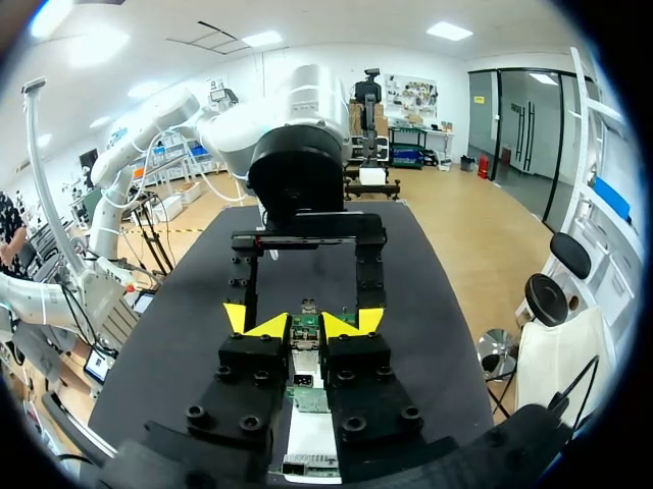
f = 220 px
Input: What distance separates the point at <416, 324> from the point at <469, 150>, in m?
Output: approx. 4.86 meters
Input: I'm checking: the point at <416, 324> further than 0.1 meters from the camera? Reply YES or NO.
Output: YES
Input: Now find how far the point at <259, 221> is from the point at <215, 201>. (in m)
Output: approx. 2.65 meters
